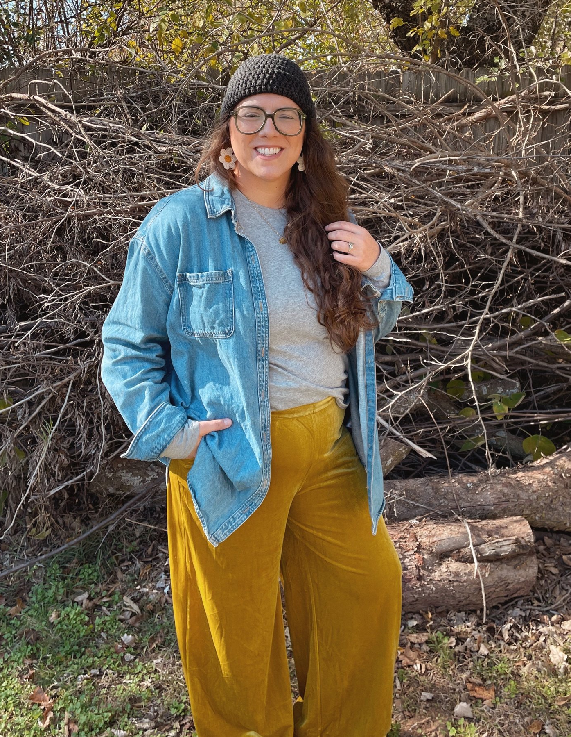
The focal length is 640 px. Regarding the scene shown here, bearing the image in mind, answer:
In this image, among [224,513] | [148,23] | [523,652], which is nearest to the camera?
[224,513]

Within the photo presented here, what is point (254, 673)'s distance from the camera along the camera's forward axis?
2.11m

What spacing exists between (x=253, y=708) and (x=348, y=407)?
1054 mm

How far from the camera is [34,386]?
347 centimetres

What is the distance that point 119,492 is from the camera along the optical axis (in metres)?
3.71

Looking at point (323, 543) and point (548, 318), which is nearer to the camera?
point (323, 543)

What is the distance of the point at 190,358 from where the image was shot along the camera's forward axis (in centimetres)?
188

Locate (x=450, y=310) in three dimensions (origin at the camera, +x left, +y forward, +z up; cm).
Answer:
(-92, 358, 32)

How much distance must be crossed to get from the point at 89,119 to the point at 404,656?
3.10 meters

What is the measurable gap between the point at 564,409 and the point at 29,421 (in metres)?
2.94

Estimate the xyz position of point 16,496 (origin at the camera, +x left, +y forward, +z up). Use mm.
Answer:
(1468, 3503, -696)

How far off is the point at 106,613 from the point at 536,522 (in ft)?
7.25

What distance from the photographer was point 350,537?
6.90ft

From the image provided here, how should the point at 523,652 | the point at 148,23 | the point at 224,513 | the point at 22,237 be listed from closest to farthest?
the point at 224,513 → the point at 523,652 → the point at 22,237 → the point at 148,23

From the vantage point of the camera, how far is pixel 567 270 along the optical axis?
12.0 ft

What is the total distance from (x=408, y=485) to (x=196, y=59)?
8.63 ft

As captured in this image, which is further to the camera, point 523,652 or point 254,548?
point 523,652

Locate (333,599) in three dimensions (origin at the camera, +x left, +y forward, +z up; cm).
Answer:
(-16, 217, -78)

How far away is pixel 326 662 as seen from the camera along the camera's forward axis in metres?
2.22

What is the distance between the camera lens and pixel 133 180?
3.33 m

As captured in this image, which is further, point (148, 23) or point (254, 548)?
point (148, 23)

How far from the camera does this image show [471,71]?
3.74 metres

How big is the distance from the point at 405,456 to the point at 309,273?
1.93m
